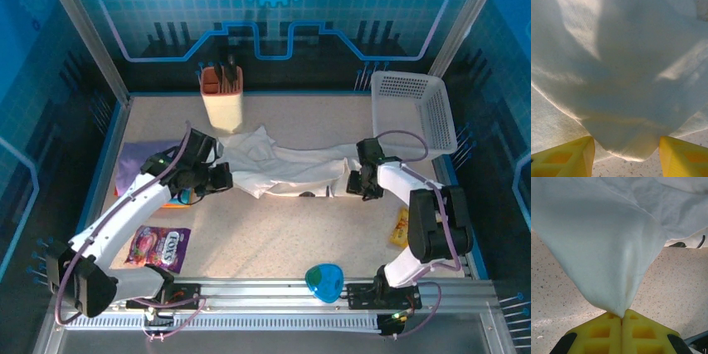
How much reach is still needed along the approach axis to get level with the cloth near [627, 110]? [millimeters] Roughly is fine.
About 10 mm.
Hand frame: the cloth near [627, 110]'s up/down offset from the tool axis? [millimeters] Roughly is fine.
Up 19 mm.
